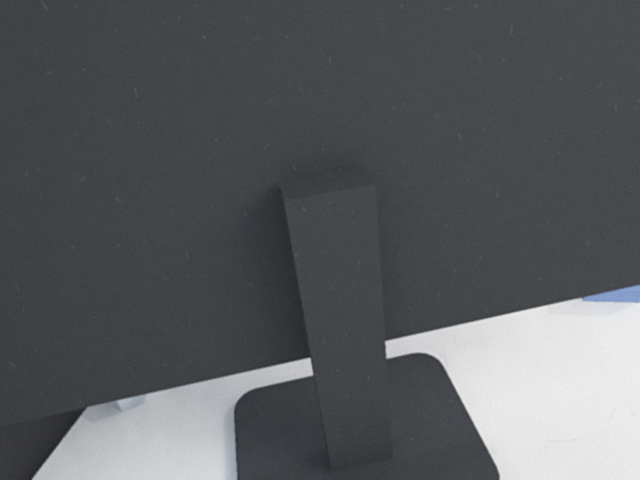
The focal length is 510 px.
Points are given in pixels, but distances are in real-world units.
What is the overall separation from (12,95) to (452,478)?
418 millimetres

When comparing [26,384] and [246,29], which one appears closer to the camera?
[246,29]

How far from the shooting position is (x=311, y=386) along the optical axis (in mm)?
526

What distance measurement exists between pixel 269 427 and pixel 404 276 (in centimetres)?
22.0

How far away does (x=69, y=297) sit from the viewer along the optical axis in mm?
335

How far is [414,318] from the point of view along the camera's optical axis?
1.318 ft

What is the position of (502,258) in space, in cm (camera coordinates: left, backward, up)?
(-13.8, -38.6, -1.4)

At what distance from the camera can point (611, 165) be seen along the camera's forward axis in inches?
14.14

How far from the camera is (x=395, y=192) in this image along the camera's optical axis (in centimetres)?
33.8

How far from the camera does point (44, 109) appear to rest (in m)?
0.272

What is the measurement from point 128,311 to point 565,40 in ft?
1.073

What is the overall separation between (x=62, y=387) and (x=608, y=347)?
51.7 cm

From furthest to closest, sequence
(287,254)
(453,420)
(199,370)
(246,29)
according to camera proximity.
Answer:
(453,420) > (199,370) > (287,254) > (246,29)

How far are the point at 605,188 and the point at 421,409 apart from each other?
0.839 ft

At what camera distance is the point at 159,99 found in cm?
28.0

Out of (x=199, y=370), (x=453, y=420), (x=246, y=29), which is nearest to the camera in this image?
(x=246, y=29)

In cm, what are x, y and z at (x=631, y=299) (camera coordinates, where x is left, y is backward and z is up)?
(-35.6, -58.5, -6.8)

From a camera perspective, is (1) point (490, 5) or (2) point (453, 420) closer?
(1) point (490, 5)

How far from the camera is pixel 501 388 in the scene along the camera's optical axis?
1.669ft

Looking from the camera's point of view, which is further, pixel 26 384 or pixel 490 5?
pixel 26 384

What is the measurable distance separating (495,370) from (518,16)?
36.0cm

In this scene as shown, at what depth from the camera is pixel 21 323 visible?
338 millimetres

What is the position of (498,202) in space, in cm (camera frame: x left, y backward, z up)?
(-12.5, -35.8, 2.6)
